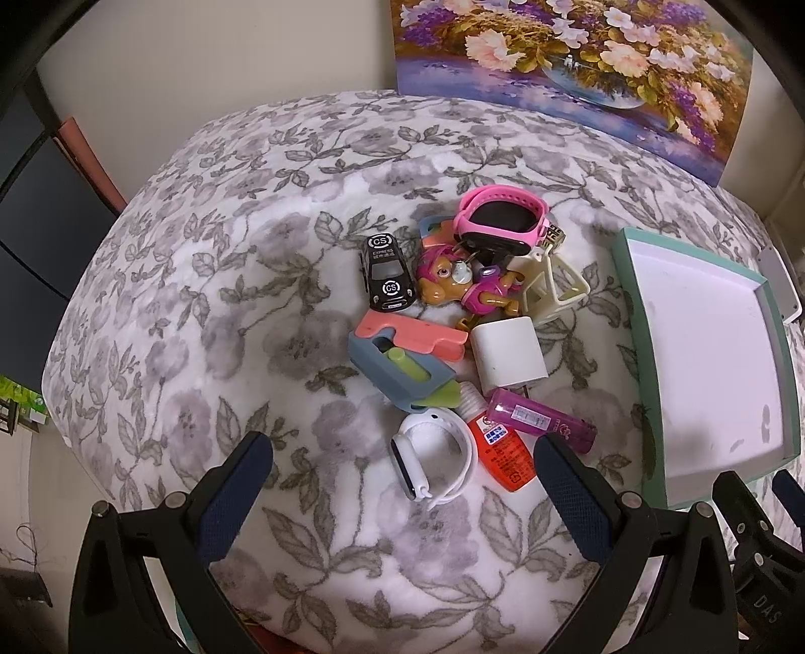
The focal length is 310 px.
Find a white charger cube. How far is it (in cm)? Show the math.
Pixel: (508, 355)
Opposite edges: (499, 320), (517, 388)
Apparent size = √((517 − 499)² + (388 − 320)²) = 70 px
Physical size ≈ 4.3 cm
Distance from the camera = focal length × physical size ÷ apparent size = 310 × 4.3 ÷ 70 = 19.0 cm
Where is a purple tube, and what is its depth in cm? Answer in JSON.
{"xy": [541, 420], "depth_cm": 16.3}
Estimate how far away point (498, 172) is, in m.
0.278
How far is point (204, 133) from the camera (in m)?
0.449
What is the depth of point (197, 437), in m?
0.200
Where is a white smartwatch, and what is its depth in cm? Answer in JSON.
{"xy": [434, 461], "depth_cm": 18.1}
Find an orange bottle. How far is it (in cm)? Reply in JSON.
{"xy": [503, 456], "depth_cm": 16.1}
